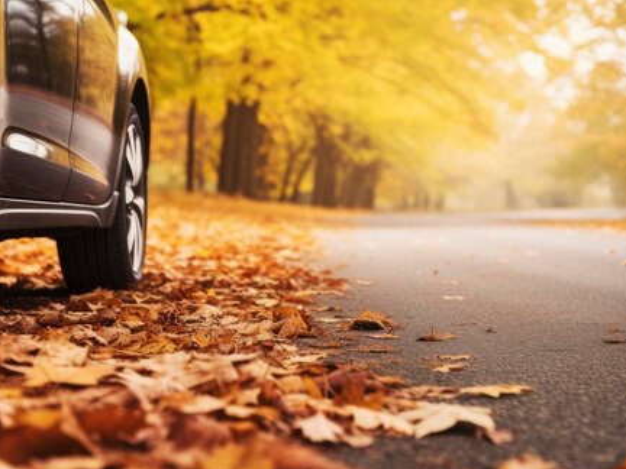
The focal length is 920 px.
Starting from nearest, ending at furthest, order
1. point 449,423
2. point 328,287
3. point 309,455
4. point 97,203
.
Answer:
point 309,455 → point 449,423 → point 97,203 → point 328,287

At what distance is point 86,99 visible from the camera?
3.97 metres

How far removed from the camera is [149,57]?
16386 mm

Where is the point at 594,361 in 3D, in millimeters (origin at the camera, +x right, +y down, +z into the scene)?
(956, 431, 3170)

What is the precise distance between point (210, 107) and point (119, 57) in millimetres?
17369

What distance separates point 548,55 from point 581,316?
15.9 m

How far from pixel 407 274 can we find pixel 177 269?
1.78 m

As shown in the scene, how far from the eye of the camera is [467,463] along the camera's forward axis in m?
1.93

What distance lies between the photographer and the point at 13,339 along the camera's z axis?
9.77 feet

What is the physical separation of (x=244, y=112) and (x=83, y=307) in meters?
21.5

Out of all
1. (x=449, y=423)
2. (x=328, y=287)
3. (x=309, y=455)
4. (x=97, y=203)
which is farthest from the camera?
(x=328, y=287)

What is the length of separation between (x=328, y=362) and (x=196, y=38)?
1542 centimetres

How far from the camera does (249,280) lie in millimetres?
6043

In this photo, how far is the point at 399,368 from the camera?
3003 mm

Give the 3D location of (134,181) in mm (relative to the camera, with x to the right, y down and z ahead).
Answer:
(-1031, -305, 5254)

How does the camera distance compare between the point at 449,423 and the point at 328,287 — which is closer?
the point at 449,423

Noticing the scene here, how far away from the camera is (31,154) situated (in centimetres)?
337

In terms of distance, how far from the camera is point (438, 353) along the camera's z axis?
3.32 m

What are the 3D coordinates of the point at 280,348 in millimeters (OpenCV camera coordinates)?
(-117, 409, 3296)

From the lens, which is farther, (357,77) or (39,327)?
(357,77)

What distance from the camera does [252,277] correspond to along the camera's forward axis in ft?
20.5

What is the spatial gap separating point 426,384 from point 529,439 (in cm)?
62

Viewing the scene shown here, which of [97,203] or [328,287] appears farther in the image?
[328,287]
